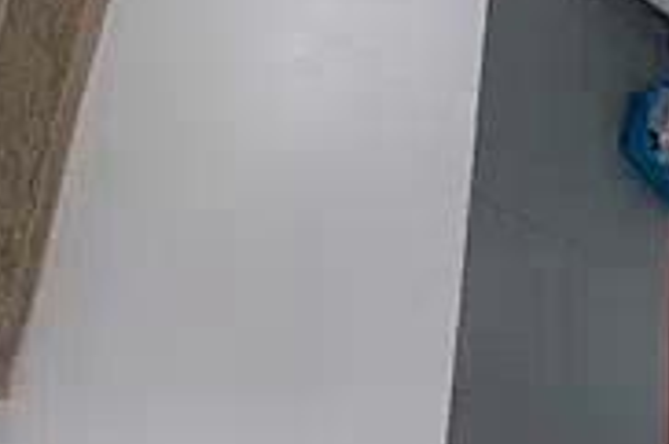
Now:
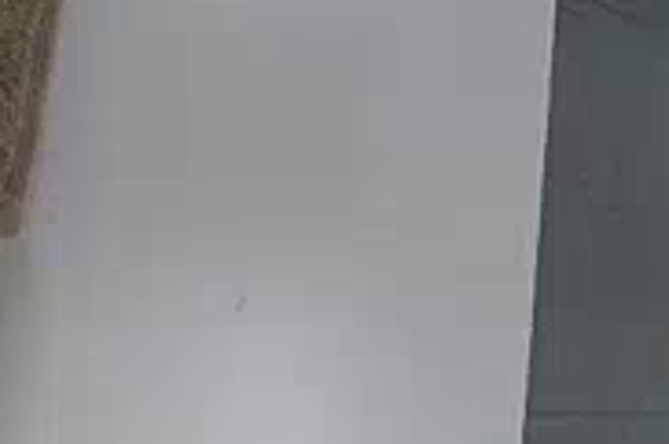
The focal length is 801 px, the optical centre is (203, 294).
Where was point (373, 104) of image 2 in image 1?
[292, 324]
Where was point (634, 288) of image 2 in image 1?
out of view
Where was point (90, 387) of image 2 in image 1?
out of view
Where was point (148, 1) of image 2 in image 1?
[93, 223]
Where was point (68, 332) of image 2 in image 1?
out of view
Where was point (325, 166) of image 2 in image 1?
[243, 377]
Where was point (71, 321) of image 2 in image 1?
out of view
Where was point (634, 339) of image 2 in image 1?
out of view
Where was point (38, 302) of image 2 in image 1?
out of view
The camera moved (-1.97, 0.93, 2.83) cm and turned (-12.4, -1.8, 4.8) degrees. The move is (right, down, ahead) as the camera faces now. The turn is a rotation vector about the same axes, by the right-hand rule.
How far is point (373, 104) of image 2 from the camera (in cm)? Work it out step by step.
Same point in image 1: (292, 324)
Lens distortion: small
Corrected for the turn = (292, 324) rotated by (12.4, 1.8, -4.8) degrees = (314, 140)
Parallax in x = 314 − 373 = -59 px
Pixels from centre = 314 − 203 = 111 px
Depth = (focal length × move right − pixels from centre × move ahead) ÷ parallax = (801 × (-1.97) − 111 × 2.83) ÷ (-59) = (-1577.97 − 314.13) ÷ (-59) = -1892.1 ÷ (-59) = 32.1 cm
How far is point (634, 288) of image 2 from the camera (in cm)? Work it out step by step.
Same point in image 1: out of view, so can't triangulate
Depth by eye ≈ 168.1 cm
